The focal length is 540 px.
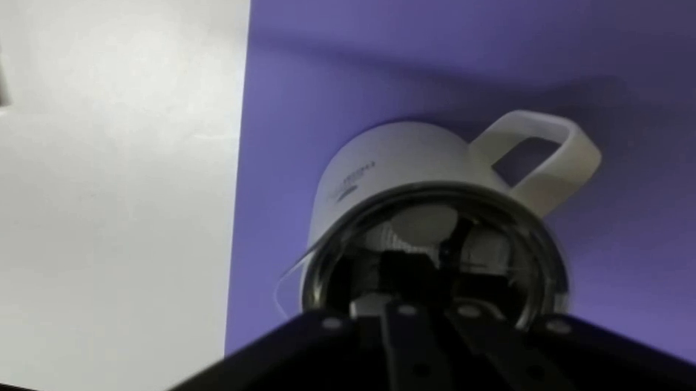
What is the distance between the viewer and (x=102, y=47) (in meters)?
0.244

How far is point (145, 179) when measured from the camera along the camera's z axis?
0.264m

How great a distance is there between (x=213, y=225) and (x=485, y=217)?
150 mm

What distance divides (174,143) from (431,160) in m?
0.134

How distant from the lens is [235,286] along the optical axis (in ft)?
0.923

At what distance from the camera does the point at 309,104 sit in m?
0.251

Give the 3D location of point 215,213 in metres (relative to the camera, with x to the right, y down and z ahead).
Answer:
(-0.067, 0.009, 0.270)

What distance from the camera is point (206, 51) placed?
24.5 cm

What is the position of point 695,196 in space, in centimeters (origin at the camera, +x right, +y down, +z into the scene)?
(16.1, 0.1, 26.6)

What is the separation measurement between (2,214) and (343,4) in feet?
0.660

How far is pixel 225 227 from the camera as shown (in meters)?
0.273

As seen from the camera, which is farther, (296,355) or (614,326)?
(614,326)

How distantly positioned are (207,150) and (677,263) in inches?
9.28

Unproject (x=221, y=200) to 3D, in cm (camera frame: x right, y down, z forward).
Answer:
(-6.3, 0.3, 26.8)

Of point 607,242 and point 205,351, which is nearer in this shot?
point 607,242

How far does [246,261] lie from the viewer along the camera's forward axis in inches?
10.90

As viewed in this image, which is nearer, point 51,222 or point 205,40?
point 205,40

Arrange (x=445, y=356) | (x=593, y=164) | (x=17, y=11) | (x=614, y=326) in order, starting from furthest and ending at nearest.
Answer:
(x=614, y=326) → (x=17, y=11) → (x=593, y=164) → (x=445, y=356)

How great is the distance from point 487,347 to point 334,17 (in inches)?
6.79

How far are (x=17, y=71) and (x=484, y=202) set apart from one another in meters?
0.219

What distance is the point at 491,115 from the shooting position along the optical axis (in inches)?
9.95

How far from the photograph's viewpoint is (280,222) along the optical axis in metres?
0.270

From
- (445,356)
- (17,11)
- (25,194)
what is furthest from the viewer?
(25,194)
